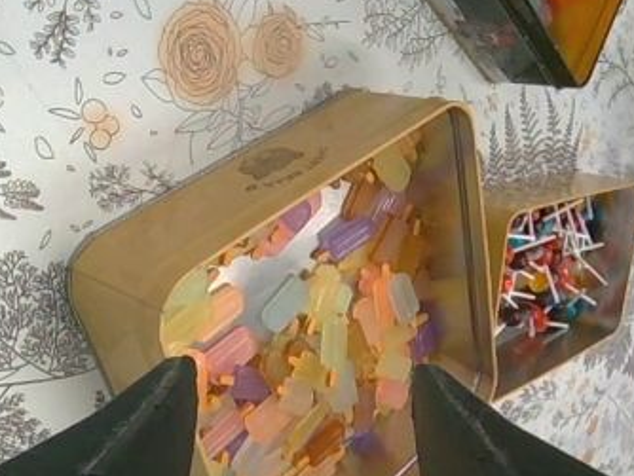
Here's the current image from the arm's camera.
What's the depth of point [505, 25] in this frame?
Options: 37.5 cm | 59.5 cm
37.5 cm
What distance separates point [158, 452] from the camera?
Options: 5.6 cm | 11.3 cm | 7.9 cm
11.3 cm
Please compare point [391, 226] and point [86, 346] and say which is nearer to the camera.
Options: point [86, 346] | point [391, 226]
point [86, 346]
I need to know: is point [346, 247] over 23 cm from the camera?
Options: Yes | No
Yes
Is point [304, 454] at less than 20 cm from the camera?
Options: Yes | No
No
